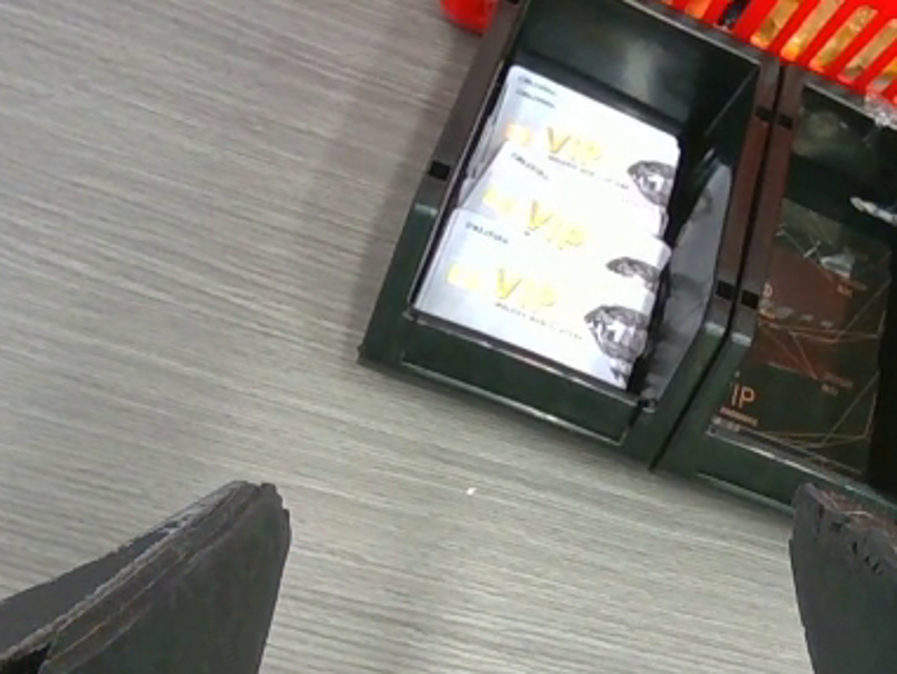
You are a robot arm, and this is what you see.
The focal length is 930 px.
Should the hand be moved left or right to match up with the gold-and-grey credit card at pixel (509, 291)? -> left
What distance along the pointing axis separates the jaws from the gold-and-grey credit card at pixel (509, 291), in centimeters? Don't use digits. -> eighteen centimetres
